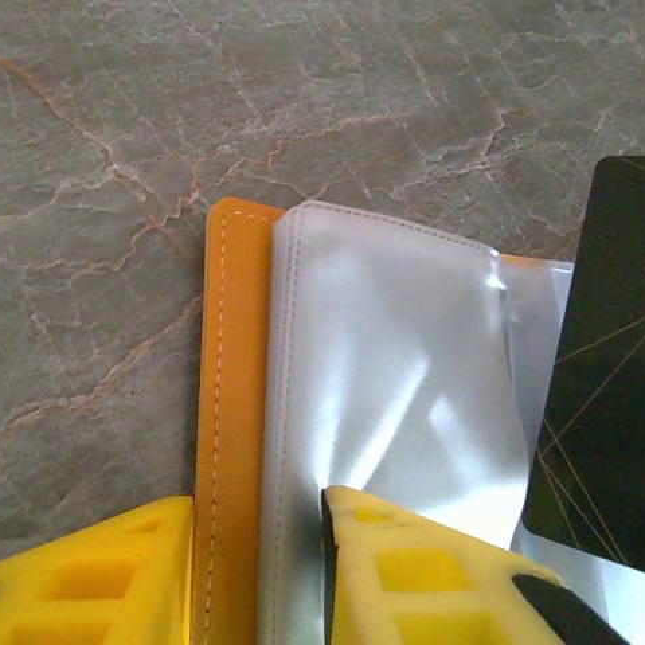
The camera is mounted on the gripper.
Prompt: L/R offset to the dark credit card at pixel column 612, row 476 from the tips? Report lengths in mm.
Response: right by 70 mm

